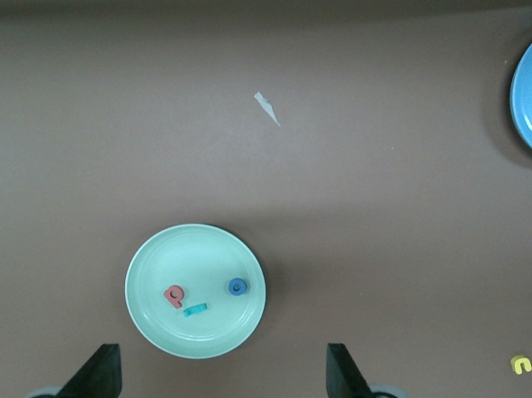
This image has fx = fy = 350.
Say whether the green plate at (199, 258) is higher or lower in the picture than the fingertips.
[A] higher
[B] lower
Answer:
A
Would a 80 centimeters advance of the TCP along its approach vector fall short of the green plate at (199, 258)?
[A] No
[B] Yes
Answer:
A
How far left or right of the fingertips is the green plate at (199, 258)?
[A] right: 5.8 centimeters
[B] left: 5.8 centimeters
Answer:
B
